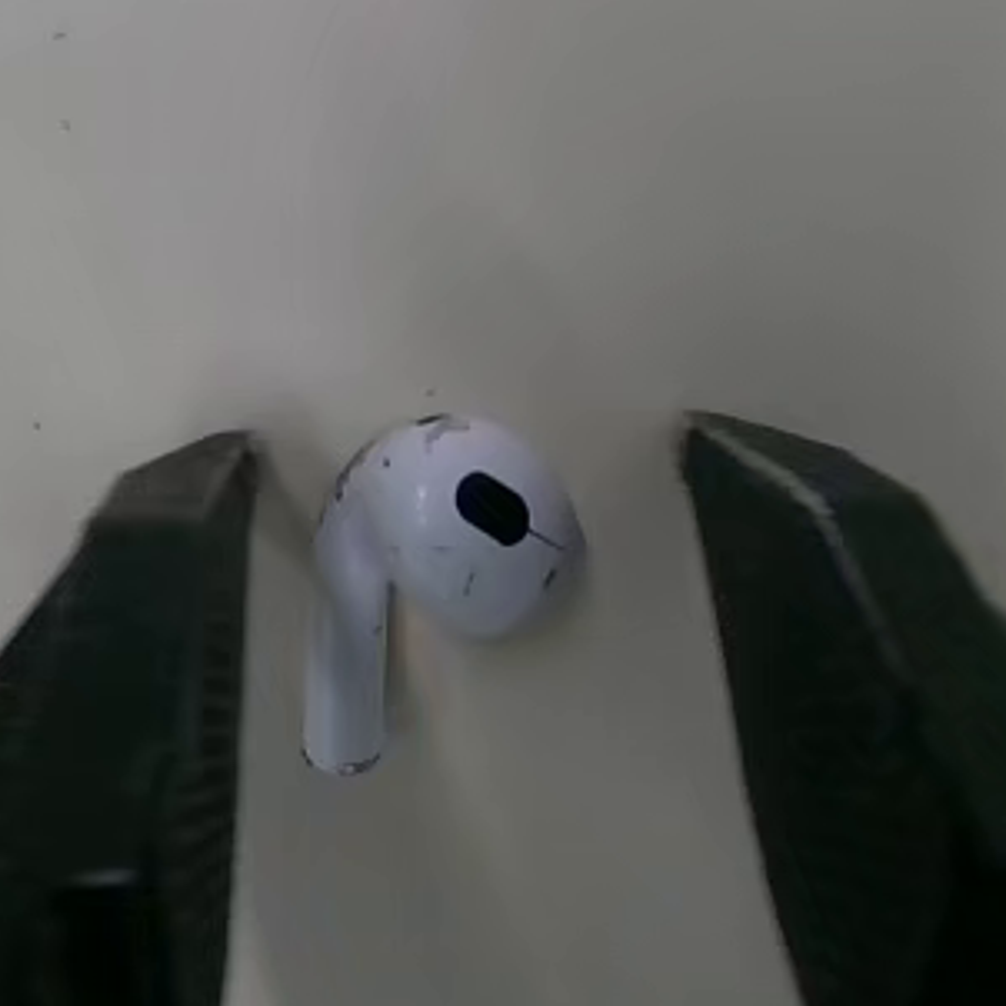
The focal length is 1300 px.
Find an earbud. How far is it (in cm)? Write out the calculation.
Position in the image: (448, 514)
Endpoints: (306, 662), (534, 453)
Size in pixels = √((534 - 306)² + (662 - 453)²) = 309 px
Actual size ≈ 2.5 cm
Distance = focal length × actual size / size in pixels = 1300 × 2.5 / 309 = 10.5 cm
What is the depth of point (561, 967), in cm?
10.6
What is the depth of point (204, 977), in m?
0.071
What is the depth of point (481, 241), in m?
0.100
